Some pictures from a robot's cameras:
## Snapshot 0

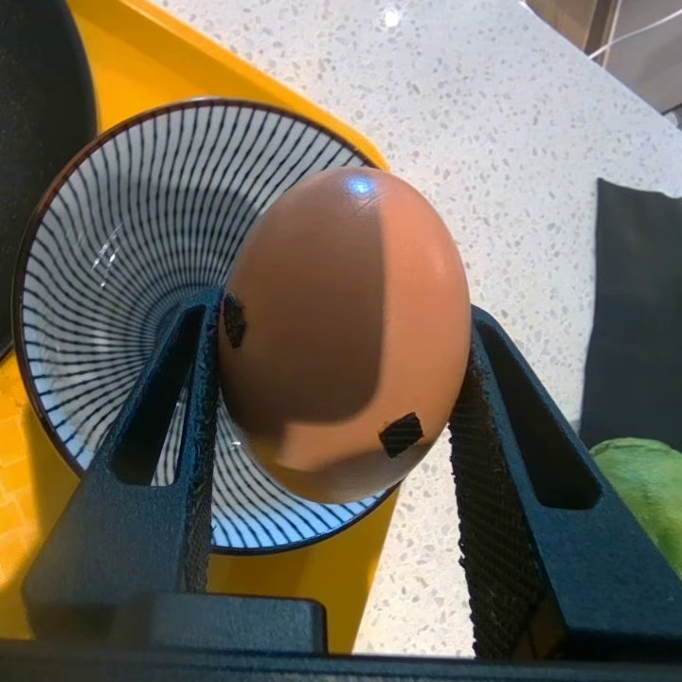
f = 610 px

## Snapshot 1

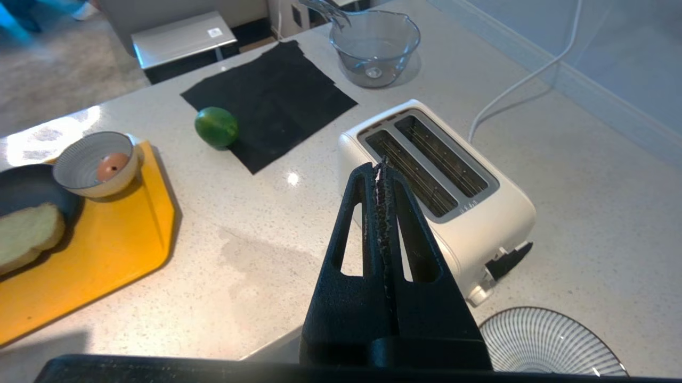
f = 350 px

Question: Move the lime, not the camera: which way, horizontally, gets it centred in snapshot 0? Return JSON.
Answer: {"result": "left"}

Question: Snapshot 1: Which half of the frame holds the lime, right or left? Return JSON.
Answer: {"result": "left"}

